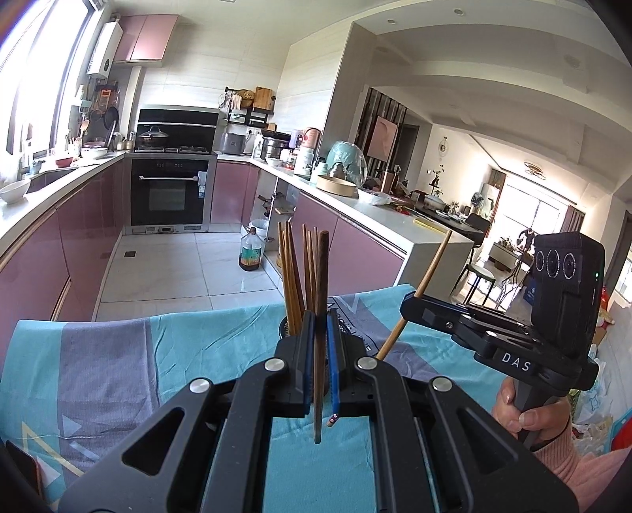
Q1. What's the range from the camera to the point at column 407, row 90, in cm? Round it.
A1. About 294 centimeters from the camera.

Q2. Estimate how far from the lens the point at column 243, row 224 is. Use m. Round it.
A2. Looks like 2.43 meters.

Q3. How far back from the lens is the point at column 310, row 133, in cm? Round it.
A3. Close to 170 centimeters.

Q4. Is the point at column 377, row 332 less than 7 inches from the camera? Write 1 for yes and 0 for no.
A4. 0

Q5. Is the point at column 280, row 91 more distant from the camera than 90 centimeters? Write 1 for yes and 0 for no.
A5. 1

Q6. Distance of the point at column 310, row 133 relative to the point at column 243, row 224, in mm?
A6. Around 1190 millimeters, point to point.

